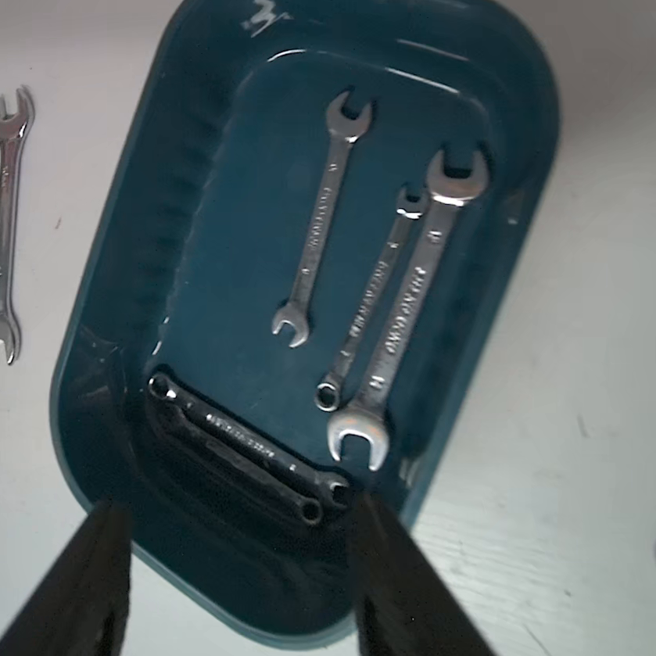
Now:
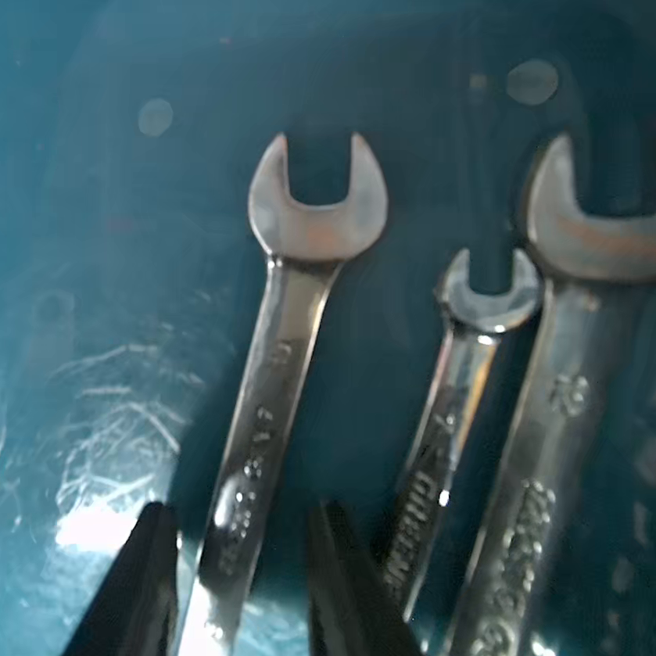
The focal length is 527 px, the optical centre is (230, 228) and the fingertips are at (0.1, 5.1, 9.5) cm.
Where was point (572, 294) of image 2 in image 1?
[440, 203]
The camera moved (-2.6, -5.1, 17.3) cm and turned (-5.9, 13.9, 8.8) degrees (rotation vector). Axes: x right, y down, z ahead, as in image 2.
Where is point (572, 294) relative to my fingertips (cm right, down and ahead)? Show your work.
In image 1: (440, 203)
Lens distortion: small
Without the rotation = (440, 203) rotated by (5.9, -13.9, -8.8) degrees = (295, 130)
Disparity in x = 295 - 572 = -277 px
Pixels from centre = 295 - 230 = 65 px
Depth = (focal length · move right - pixels from centre · move ahead) / disparity = (527 · (-2.6) - 65 · 17.3) / (-277) = (-1370.2 - 1124.5) / (-277) = -2494.7 / (-277) = 9.0 cm
Right of the camera = (x - centre x) · depth / focal length = (572 - 230) · 9.0 / 527 = 5.8 cm
Down from the camera = (y - centre y) · depth / focal length = (294 - 228) · 9.0 / 527 = 1.1 cm
Offset = (right, down, depth) - fingertips = (5.8, 1.1, 9.0) - (0.1, 5.1, 9.5) = (5.7, -4.0, -0.5) cm
Is that point where the fingertips would close? no
